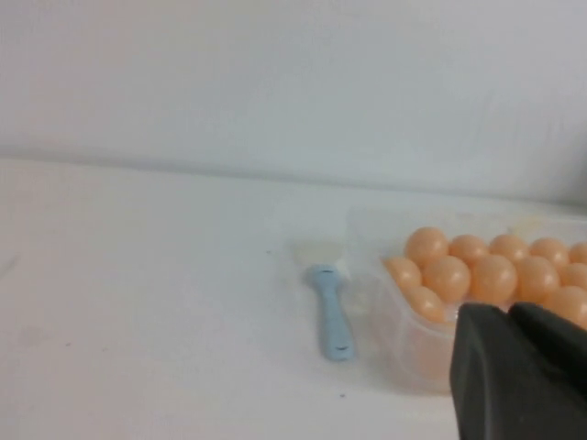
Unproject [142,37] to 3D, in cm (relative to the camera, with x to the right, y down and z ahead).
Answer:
(-18.4, -22.7, 67.8)

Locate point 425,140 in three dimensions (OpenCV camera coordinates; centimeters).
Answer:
(18.7, -12.2, 80.7)

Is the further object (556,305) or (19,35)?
(19,35)

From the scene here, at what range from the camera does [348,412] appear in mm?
389

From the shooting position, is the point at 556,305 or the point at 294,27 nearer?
the point at 556,305

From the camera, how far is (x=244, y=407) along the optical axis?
1.256 feet

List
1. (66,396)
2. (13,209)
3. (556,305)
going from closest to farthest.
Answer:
(66,396), (556,305), (13,209)

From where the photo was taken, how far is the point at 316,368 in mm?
428

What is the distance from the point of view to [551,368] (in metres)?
0.085

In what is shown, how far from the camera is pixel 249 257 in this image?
58.1 centimetres

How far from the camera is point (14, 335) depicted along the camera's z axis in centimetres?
42.4

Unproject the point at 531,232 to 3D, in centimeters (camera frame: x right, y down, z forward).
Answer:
(24.8, 0.7, 59.1)

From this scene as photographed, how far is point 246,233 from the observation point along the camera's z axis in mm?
633

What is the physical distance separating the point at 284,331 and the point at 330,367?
55mm

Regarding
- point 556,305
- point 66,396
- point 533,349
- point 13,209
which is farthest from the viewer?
point 13,209

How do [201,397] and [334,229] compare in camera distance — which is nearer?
[201,397]

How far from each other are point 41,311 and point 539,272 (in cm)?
42.9

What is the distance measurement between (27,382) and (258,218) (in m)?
0.343

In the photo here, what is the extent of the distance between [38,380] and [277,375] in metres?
0.165

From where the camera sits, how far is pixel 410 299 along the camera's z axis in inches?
17.53

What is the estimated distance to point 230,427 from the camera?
365 millimetres

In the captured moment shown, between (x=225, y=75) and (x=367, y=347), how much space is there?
0.419 metres

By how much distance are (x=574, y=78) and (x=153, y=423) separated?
727 millimetres
